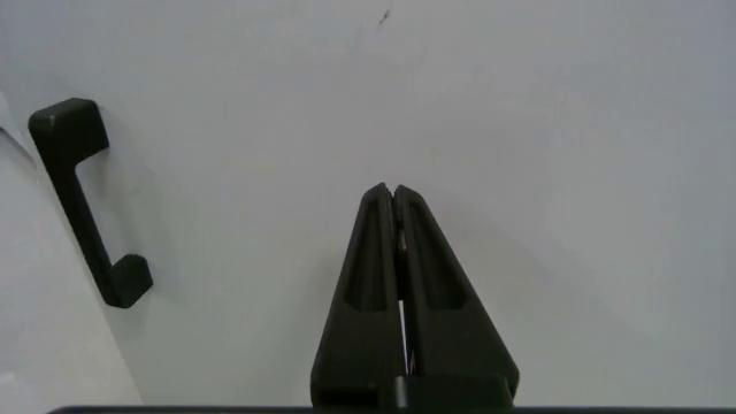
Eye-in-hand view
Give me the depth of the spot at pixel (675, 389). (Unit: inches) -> It's 7.9 inches away.
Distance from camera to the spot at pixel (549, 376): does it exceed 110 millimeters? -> Yep.
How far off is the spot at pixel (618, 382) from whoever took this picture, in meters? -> About 0.215 meters from the camera.
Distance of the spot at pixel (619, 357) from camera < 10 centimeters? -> Nope.
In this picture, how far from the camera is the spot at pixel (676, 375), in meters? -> Around 0.200 meters.
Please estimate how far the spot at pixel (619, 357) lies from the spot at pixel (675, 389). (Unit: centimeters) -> The distance is about 2.9 centimeters.
